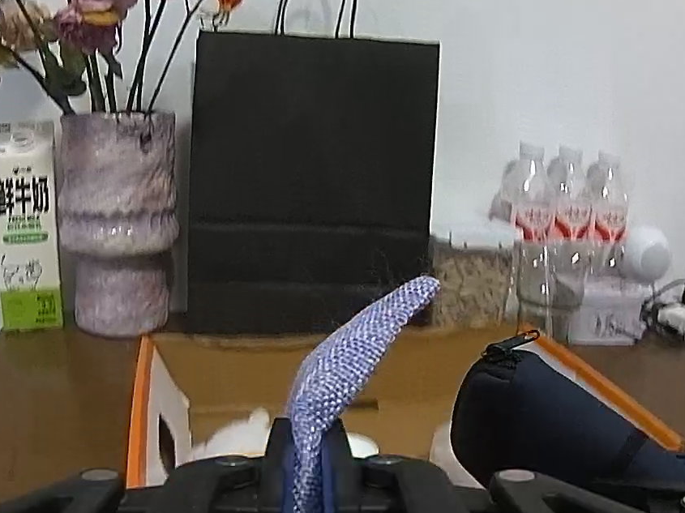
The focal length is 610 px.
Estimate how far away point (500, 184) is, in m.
0.760
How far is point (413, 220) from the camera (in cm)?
64.0
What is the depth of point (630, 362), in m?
0.630
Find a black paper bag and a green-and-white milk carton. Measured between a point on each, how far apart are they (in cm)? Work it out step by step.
Black paper bag: at (310, 181), depth ~ 62.5 cm
Green-and-white milk carton: at (26, 226), depth ~ 61.7 cm
Difference across the image ~ 31.6 cm
Depth difference = 62.5 - 61.7 = 0.8 cm
Distance = sqrt(difference across the image**2 + depth difference**2) = sqrt(31.6**2 + 0.8**2) = 31.6 cm
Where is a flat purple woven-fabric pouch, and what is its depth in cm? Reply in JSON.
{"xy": [354, 356], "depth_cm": 14.6}
